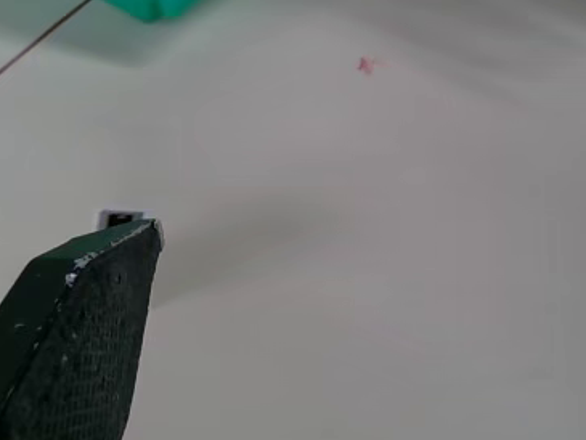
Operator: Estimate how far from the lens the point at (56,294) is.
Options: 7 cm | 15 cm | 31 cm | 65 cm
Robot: 7 cm
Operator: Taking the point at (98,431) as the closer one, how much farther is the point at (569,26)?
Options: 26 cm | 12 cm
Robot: 26 cm
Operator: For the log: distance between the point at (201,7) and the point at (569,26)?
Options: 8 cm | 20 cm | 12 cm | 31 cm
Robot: 20 cm
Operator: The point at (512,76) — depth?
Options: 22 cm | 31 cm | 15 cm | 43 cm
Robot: 31 cm
